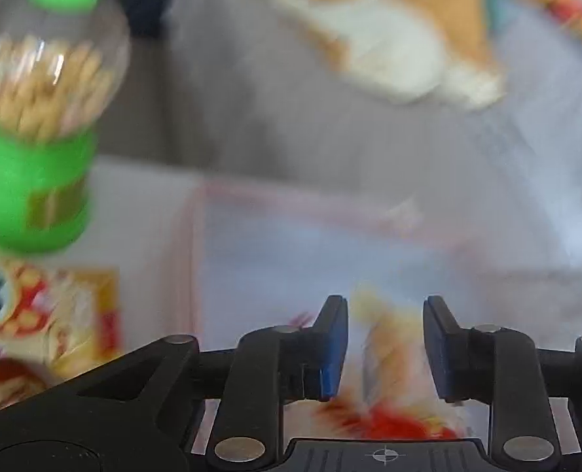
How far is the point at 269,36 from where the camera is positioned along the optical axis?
851mm

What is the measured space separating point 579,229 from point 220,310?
30.97 inches

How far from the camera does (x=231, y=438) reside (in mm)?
69

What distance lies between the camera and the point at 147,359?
91 mm

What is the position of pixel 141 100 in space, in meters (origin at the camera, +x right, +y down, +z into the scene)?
(-0.427, -0.364, 1.291)

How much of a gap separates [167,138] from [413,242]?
101.4 centimetres

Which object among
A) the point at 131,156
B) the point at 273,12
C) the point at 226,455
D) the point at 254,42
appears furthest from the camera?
the point at 131,156

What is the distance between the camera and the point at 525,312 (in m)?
0.553

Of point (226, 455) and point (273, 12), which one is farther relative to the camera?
point (273, 12)

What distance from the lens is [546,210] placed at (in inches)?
31.88

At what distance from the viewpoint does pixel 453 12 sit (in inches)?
34.16

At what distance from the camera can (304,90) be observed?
2.432 ft

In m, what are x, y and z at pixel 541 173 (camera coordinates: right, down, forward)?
(0.508, -0.124, 0.903)

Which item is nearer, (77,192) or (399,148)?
(77,192)

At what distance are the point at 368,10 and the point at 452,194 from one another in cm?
39.9

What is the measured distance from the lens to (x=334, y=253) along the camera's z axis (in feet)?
1.012

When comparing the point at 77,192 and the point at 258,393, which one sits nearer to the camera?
the point at 258,393

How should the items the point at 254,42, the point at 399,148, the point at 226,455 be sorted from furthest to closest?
the point at 254,42
the point at 399,148
the point at 226,455

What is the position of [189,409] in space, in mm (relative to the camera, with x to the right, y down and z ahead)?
(-20, 33, 87)

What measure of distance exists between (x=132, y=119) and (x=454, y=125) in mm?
814

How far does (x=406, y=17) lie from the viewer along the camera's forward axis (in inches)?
32.09

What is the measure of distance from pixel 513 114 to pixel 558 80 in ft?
0.433

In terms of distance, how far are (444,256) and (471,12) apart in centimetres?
78.1
